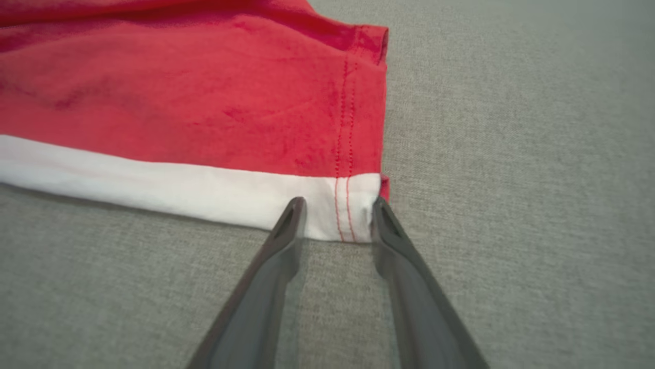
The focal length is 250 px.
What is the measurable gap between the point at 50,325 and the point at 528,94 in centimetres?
25.9

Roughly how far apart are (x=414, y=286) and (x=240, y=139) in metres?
0.098

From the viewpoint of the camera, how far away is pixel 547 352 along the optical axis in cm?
7.9

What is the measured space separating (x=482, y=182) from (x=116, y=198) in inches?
6.57

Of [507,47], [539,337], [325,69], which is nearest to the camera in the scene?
[539,337]

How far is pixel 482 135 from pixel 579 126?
0.059 metres

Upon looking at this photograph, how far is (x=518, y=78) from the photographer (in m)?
0.158

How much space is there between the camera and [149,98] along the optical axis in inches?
4.99

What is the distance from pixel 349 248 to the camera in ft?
0.327

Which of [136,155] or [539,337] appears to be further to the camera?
[136,155]

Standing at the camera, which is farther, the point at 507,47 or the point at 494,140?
the point at 507,47

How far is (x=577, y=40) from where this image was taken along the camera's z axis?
0.197 m

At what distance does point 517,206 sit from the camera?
10.6 centimetres

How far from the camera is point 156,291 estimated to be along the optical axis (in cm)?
9.4

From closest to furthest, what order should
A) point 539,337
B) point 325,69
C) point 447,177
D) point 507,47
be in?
1. point 539,337
2. point 447,177
3. point 325,69
4. point 507,47

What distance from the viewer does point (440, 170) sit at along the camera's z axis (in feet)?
0.383

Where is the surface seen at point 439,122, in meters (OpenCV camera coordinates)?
(0.060, -0.032, 0.134)

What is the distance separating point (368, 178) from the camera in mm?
107

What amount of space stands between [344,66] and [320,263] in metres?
0.100

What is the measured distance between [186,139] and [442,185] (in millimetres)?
122

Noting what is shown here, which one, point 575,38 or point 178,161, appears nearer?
point 178,161

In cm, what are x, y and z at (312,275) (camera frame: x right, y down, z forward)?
(-0.5, 3.5, 9.5)

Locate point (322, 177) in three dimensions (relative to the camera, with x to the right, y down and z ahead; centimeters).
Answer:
(-0.2, -0.3, 11.1)
